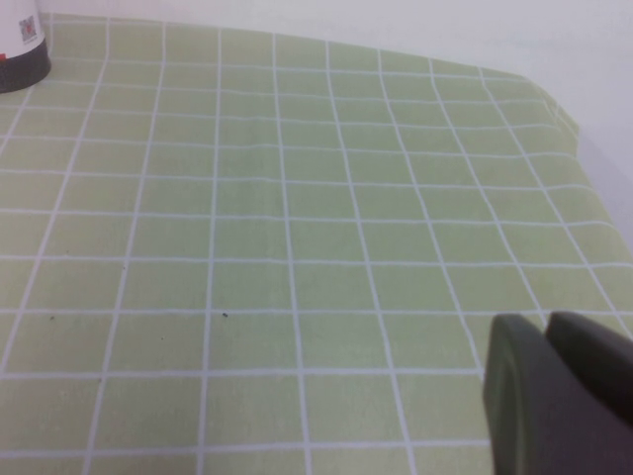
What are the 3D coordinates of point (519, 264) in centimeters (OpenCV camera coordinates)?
(14.0, 1.4, 39.6)

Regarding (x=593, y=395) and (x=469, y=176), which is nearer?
(x=593, y=395)

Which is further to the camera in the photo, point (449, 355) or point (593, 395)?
point (449, 355)

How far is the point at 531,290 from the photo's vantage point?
0.380 meters

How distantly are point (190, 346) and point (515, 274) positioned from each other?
21.4 cm

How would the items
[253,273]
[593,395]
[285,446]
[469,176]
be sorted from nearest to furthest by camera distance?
1. [593,395]
2. [285,446]
3. [253,273]
4. [469,176]

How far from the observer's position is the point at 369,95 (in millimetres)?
518

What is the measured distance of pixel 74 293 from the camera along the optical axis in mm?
330

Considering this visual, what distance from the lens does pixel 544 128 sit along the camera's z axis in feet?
1.702

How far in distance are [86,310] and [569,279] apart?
0.980ft

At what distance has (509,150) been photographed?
1.611 ft

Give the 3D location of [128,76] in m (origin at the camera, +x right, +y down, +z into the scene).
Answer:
(-0.149, -0.139, 0.497)

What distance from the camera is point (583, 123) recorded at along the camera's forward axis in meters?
0.593

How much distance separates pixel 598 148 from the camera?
61.1 cm

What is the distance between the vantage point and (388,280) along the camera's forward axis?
0.370 metres

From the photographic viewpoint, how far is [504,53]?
1.801ft

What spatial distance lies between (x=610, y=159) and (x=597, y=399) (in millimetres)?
610

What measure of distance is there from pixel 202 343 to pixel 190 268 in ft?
0.182

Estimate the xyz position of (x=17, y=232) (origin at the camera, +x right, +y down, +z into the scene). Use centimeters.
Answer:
(-17.3, -0.7, 35.8)

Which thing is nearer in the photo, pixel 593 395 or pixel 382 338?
pixel 593 395

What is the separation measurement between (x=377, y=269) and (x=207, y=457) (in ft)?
0.519

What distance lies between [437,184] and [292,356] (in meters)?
0.196

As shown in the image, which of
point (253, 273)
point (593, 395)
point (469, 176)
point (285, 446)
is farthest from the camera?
point (469, 176)
